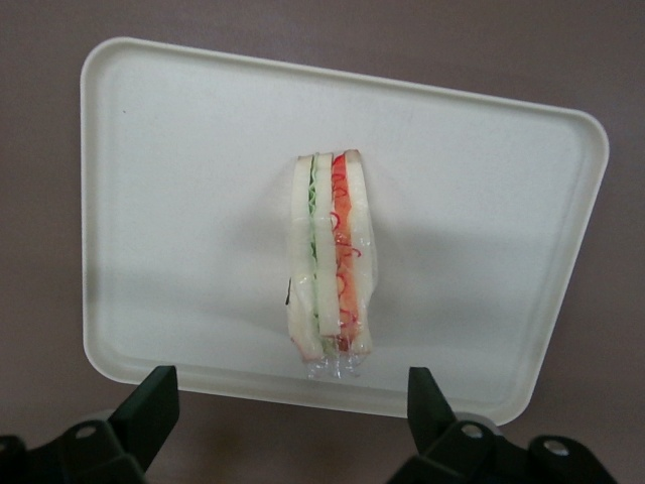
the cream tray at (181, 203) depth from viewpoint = 29.8 cm
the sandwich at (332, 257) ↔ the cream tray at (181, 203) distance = 13.8 cm
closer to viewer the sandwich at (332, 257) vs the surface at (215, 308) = the sandwich at (332, 257)
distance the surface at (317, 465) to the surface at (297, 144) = 28.7 cm
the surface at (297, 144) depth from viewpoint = 28.7 cm
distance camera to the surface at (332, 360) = 22.4 cm
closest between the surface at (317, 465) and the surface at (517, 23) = the surface at (517, 23)
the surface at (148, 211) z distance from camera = 30.0 cm
